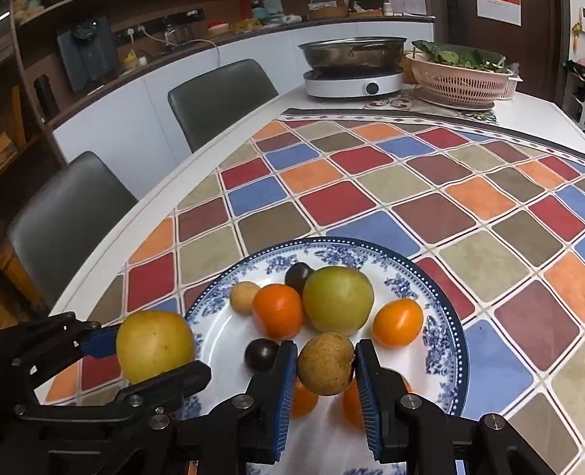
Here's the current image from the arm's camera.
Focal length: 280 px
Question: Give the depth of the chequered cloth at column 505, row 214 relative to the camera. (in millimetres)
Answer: 244 millimetres

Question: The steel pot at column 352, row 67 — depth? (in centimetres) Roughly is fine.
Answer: 53 centimetres

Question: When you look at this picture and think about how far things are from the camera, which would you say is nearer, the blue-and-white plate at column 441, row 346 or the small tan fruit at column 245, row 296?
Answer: the blue-and-white plate

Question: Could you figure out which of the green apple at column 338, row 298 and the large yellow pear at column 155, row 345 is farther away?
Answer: the green apple

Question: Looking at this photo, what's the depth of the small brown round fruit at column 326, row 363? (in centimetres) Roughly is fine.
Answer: 10 centimetres

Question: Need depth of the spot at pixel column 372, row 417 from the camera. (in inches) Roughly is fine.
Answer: 3 inches

